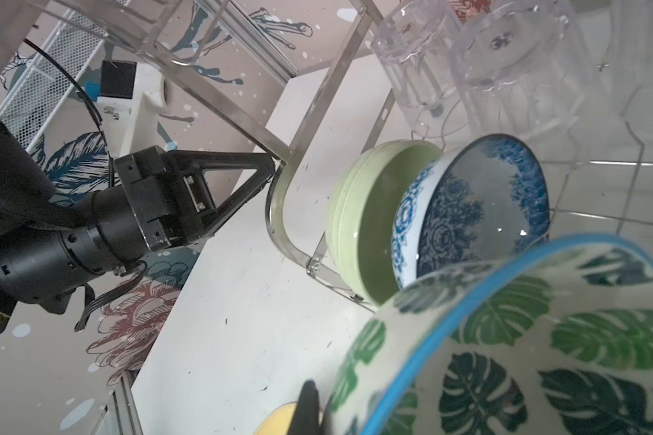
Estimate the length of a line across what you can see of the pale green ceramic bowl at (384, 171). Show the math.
Physical size: about 9.4 cm
Opposite edges: (351, 287), (398, 141)
Apparent size = sqrt((398 - 351)^2 + (287 - 141)^2) = 153 px
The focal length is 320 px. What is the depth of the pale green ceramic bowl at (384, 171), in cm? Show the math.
Depth = focal length * physical size / apparent size = 320 * 9.4 / 153 = 19.7 cm
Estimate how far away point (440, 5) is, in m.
0.251
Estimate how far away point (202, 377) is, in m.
0.491
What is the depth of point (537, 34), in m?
0.173
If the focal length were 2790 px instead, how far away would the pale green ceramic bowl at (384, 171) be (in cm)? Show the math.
Depth = focal length * physical size / apparent size = 2790 * 9.4 / 153 = 171.4 cm
